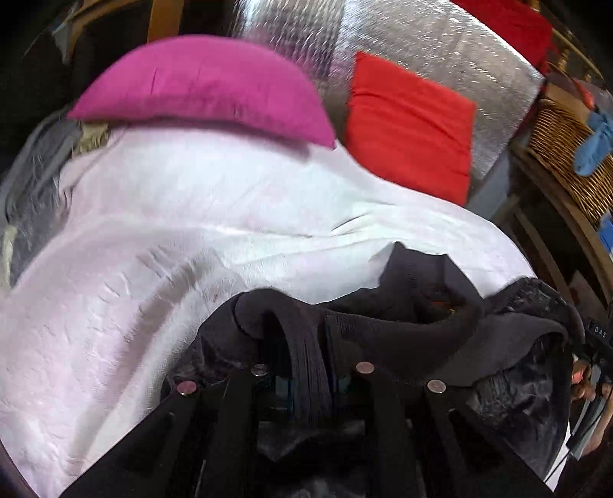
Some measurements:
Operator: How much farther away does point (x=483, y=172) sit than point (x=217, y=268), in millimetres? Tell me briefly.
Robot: The camera's distance to point (x=483, y=172) is greater than its distance to point (x=217, y=268) by 384 millimeters.
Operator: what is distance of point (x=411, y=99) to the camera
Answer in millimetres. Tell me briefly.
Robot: Measured from the camera, point (x=411, y=99) is 466 millimeters away.
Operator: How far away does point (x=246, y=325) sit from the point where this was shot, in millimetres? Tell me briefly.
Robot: Relative to the camera, point (x=246, y=325) sits at a depth of 125 millimeters.
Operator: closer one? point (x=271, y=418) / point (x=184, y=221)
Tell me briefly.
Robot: Of point (x=271, y=418) and point (x=184, y=221), nearest the camera position is point (x=271, y=418).
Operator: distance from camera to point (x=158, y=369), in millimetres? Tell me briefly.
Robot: Point (x=158, y=369) has a depth from the camera of 164 millimeters.
